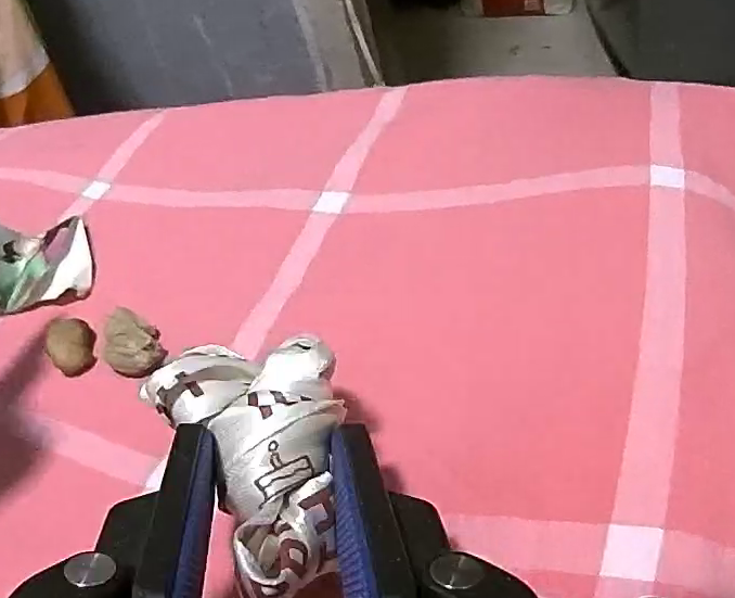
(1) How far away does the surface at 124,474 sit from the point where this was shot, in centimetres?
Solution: I'd say 15.1 centimetres.
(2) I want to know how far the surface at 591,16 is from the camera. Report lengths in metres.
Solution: It's about 1.241 metres away.
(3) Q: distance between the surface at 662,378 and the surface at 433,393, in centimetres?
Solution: I get 5.0 centimetres.
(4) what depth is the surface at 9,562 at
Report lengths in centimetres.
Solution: I'd estimate 13.4 centimetres.
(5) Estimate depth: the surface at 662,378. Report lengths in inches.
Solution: Maybe 4.8 inches.
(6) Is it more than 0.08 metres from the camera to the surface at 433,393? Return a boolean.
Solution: True
